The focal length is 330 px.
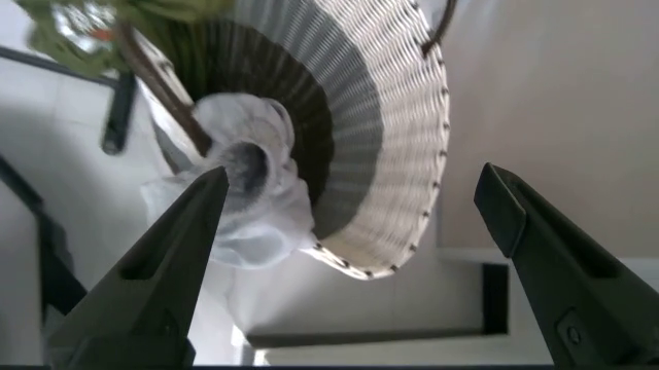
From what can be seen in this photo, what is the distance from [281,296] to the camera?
0.775 m

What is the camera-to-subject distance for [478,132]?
965 mm

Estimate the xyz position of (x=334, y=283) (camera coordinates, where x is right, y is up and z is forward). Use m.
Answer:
(0.016, -0.243, 0.843)

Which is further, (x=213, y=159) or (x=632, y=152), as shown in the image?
(x=632, y=152)

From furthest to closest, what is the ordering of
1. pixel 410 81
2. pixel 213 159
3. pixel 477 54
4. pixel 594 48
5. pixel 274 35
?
pixel 477 54 → pixel 594 48 → pixel 274 35 → pixel 410 81 → pixel 213 159

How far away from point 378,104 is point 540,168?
1.693ft

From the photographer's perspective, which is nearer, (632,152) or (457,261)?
(632,152)

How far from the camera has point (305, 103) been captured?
718mm

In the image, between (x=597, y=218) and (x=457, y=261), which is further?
(x=457, y=261)

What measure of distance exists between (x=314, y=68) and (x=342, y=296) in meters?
0.550

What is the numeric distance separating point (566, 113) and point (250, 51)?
0.736 metres

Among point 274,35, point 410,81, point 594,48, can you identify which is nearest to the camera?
point 410,81

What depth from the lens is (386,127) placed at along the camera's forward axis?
54.3cm

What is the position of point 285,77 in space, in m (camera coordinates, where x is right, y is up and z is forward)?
(-0.088, 0.229, 0.702)

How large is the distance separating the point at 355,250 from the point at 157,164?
1.563 ft

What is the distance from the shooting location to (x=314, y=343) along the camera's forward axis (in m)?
0.800

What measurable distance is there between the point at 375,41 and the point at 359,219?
0.895 ft

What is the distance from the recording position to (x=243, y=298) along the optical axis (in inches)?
28.96

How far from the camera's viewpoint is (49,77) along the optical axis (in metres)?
0.619

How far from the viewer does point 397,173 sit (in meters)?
0.499

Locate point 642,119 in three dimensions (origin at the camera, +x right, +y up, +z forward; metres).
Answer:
(0.630, 0.135, 0.664)

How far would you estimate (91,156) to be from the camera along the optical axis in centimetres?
63.8

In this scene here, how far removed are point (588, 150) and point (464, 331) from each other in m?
0.622
